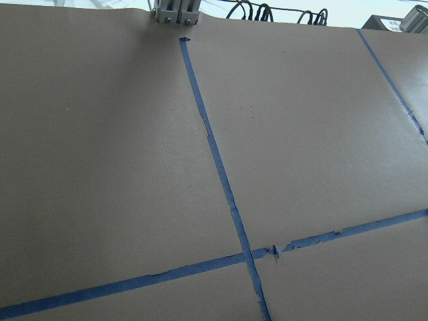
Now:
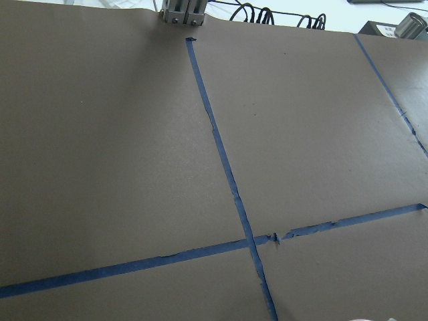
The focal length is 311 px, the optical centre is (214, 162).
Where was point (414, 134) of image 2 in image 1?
[422, 133]
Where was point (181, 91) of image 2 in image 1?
[174, 95]
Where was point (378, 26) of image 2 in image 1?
[382, 20]
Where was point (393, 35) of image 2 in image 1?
[398, 29]
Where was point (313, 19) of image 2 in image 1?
[314, 14]
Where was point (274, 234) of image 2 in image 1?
[273, 246]
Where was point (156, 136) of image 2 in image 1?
[146, 144]
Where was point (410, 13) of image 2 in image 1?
[416, 6]
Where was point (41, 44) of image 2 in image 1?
[25, 49]
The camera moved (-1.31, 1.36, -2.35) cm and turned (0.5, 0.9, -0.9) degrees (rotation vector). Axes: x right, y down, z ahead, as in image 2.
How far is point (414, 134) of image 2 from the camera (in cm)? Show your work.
In image 1: (422, 133)
Lens distortion: small
With the camera's turn undone = (422, 133) rotated by (-0.5, -0.9, 0.9) degrees = (415, 139)
Parallax in y = 139 − 134 = 5 px, too small to triangulate
Estimated depth ≈ 57.7 cm
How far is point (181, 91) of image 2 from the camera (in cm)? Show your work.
In image 1: (174, 95)
Lens distortion: small
With the camera's turn undone = (174, 95) rotated by (-0.5, -0.9, 0.9) degrees = (170, 97)
Parallax in x = 170 − 181 = -11 px
Pixels from centre = 170 − 214 = -44 px
Depth = (focal length × move right − pixels from centre × move ahead) ÷ parallax = (311 × (-1.31) − (-44) × (-2.35)) ÷ (-11) = (-407.41 − 103.4) ÷ (-11) = -510.81 ÷ (-11) = 46.4 cm
